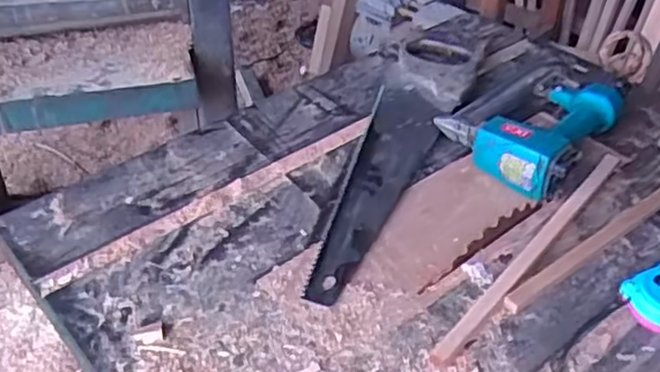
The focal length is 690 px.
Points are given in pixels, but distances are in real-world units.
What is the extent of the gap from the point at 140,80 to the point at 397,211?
701mm

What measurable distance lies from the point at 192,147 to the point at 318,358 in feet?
1.178

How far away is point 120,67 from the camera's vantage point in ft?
4.360

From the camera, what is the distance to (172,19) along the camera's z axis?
1379 millimetres

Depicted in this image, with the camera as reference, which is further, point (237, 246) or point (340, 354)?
point (237, 246)

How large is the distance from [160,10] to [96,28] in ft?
0.454

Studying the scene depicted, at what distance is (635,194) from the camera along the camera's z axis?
777 mm

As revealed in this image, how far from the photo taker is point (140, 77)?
1.265m

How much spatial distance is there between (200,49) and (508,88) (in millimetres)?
665

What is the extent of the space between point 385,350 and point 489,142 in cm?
28.0

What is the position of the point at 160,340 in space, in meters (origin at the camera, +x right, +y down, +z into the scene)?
(-0.152, 0.138, 0.611)

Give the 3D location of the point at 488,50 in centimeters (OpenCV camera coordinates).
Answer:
(23.3, -20.0, 102.0)

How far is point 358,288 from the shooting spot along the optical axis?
0.659 metres

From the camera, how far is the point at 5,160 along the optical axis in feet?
7.391

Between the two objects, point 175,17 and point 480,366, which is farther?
point 175,17

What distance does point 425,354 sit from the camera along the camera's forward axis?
598 mm

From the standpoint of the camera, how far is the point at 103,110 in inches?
48.98

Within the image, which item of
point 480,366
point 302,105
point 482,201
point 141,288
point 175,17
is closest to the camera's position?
point 480,366

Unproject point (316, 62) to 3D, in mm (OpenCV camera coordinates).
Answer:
(-50, -440, 2453)

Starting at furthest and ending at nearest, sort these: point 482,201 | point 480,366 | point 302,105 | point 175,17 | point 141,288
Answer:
point 175,17 → point 302,105 → point 482,201 → point 141,288 → point 480,366

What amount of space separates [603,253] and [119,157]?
1831 millimetres

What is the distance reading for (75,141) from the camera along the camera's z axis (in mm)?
2267

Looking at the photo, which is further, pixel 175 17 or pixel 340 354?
pixel 175 17
